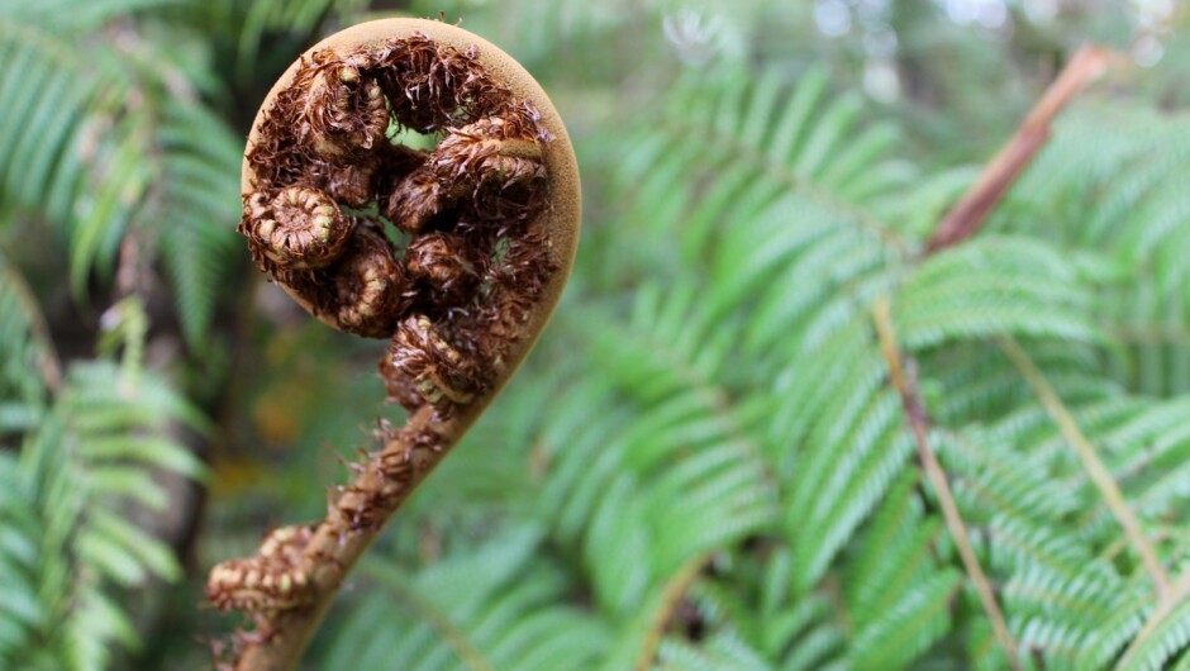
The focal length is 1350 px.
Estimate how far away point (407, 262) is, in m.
0.62
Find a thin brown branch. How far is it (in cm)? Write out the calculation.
Location: (1090, 464)
Opposite edges: (1007, 337), (1169, 590)
Size in pixels = sqrt((1169 - 1007)^2 + (590 - 337)^2) = 300 px
Real size ≈ 20.0 cm
Depth = focal length * real size / size in pixels = 1350 * 20.0 / 300 = 90.0 cm
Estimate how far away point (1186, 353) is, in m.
1.18
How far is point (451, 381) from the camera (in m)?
0.60
